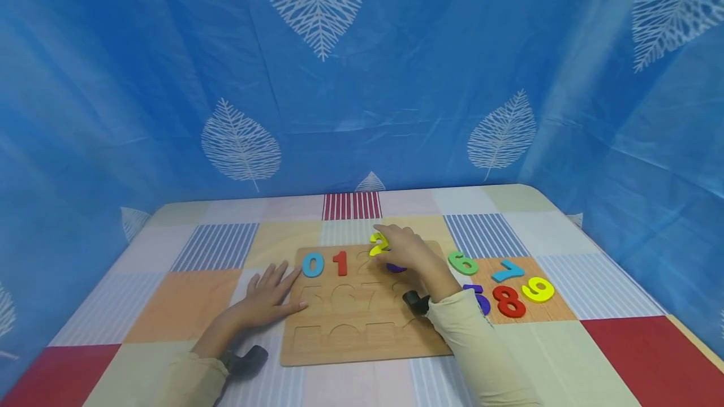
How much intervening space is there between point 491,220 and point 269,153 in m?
0.55

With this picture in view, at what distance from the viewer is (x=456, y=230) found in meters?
0.60

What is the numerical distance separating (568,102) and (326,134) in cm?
53.3

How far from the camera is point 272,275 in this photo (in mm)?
494

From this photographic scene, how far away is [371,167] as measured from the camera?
0.69 meters

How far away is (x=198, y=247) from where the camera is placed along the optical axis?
56.2 cm

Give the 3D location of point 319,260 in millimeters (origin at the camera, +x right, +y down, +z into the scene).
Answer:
(-79, 125, 529)

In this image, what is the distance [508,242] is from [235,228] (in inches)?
23.92

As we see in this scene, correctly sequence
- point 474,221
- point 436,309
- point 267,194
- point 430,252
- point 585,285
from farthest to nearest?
1. point 267,194
2. point 474,221
3. point 585,285
4. point 430,252
5. point 436,309

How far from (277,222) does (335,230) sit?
0.14 m

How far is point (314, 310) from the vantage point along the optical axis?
449 millimetres

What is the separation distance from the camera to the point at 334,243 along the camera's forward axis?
22.57 inches

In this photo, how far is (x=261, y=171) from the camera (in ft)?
2.11

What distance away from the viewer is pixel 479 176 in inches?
29.47

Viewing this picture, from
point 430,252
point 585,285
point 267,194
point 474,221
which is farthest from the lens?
point 267,194

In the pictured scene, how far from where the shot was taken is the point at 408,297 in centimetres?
42.0

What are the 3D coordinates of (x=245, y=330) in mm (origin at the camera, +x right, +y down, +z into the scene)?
(-181, 224, 422)

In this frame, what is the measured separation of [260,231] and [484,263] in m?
0.48

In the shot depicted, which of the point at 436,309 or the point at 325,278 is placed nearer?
the point at 436,309

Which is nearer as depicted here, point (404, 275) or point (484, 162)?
point (404, 275)

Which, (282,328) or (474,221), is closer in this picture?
(282,328)

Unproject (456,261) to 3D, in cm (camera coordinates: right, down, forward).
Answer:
(19.2, 12.7, 52.7)

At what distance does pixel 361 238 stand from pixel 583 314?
41.3cm
